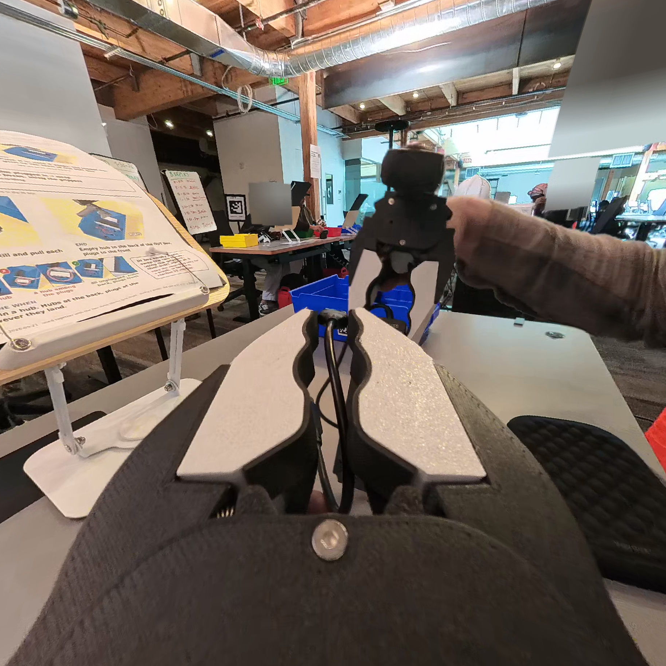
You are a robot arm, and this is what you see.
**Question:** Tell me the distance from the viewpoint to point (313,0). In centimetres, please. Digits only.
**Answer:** 292.1

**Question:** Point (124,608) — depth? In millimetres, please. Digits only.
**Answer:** 41

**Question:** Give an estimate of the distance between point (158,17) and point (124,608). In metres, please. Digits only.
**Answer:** 4.141

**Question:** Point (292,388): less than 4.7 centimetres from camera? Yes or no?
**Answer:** no

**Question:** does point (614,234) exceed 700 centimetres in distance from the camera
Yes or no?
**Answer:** no

